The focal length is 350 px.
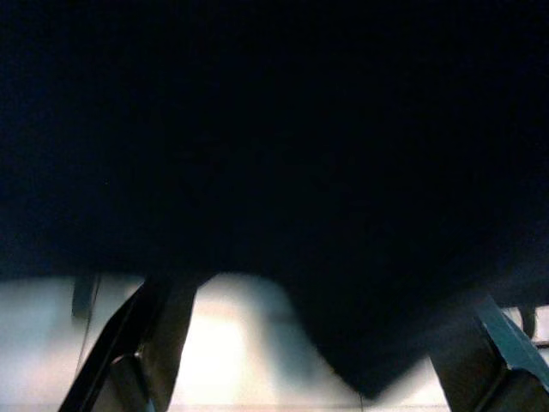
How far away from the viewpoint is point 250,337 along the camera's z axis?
2.255 feet

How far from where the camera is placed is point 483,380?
0.236 feet

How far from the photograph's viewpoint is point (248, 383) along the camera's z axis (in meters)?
0.654

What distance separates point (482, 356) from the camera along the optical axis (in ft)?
0.236

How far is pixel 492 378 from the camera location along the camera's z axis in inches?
2.76

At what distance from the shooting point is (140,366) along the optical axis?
69 millimetres

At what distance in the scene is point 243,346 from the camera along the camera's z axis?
67.8 cm
